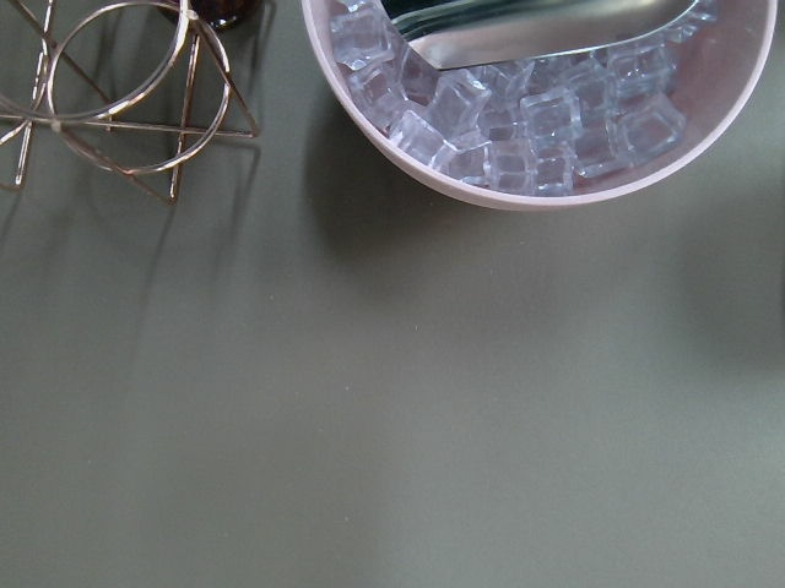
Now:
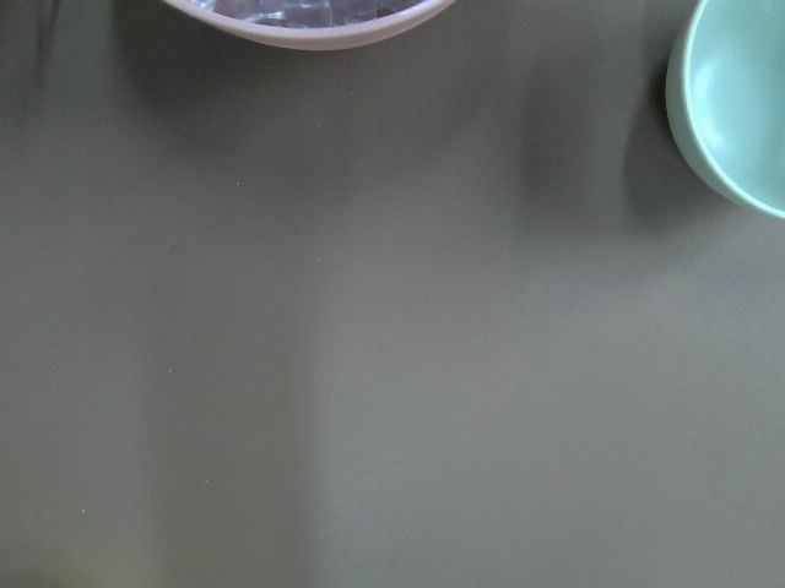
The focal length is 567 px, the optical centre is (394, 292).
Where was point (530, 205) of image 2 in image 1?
[697, 342]
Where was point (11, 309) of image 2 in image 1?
[189, 457]
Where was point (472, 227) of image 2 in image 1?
[643, 365]
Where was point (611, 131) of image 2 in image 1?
[765, 272]
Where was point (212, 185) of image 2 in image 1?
[392, 330]
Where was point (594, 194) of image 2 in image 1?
[756, 330]
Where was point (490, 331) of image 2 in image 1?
[669, 470]
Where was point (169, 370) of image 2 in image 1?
[346, 518]
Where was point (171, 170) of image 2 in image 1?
[353, 317]
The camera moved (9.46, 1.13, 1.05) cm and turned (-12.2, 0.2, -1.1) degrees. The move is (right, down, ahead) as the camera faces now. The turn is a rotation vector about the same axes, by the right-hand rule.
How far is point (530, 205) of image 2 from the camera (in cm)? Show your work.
In image 1: (697, 342)
Lens distortion: small
With the camera's turn undone = (697, 342) rotated by (12.2, -0.2, 1.1) degrees = (695, 227)
Shift in x = 695 - 530 = 165 px
Pixels from centre = 695 - 394 = 301 px
Depth = (focal length * move right - pixels from centre * move ahead) / shift = (567 * 9.46 - 301 * 1.05) / 165 = (5363.82 - 316.05) / 165 = 5047.77 / 165 = 30.6 cm
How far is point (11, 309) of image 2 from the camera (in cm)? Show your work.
In image 1: (189, 457)
Lens distortion: small
With the camera's turn undone = (189, 457) rotated by (12.2, -0.2, 1.1) degrees = (192, 328)
Shift in x = 192 - 11 = 181 px
Pixels from centre = 192 - 394 = -202 px
Depth = (focal length * move right - pixels from centre * move ahead) / shift = (567 * 9.46 - (-202) * 1.05) / 181 = (5363.82 - (-212.1)) / 181 = 5575.92 / 181 = 30.8 cm
